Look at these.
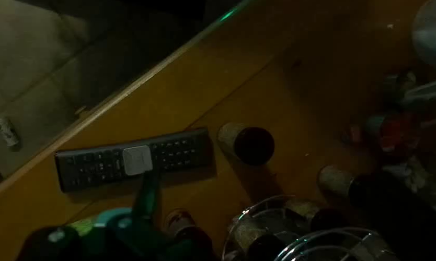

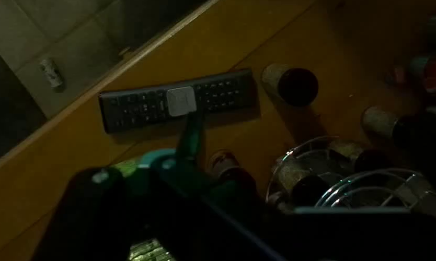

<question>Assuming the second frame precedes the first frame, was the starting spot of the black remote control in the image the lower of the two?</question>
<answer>no</answer>
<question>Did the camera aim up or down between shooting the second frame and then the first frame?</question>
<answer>up</answer>
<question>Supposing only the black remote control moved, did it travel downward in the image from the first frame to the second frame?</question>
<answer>no</answer>
